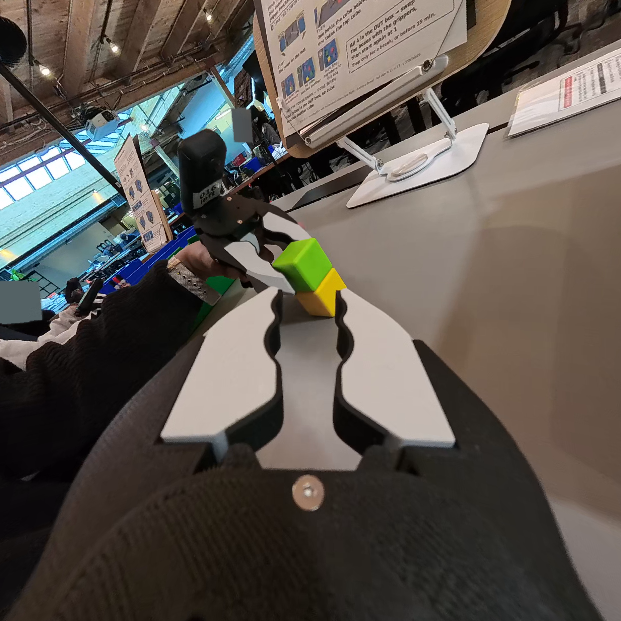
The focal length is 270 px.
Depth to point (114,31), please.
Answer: Approx. 4.435m.
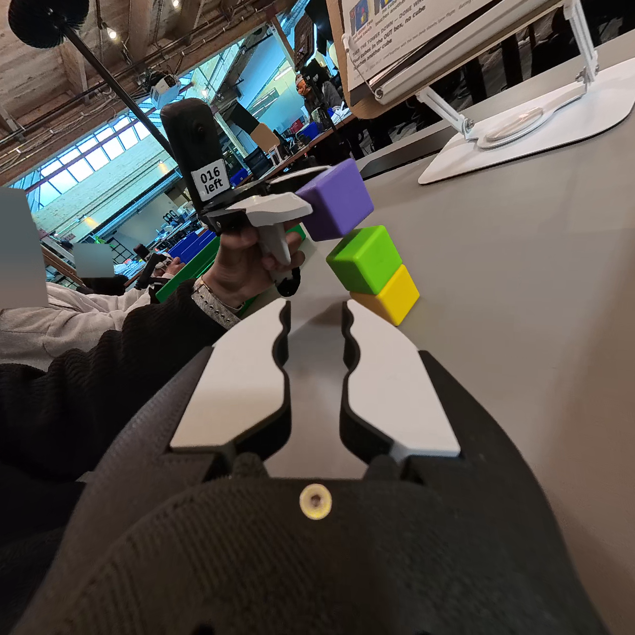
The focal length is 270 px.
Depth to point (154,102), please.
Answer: Approx. 4.904m.
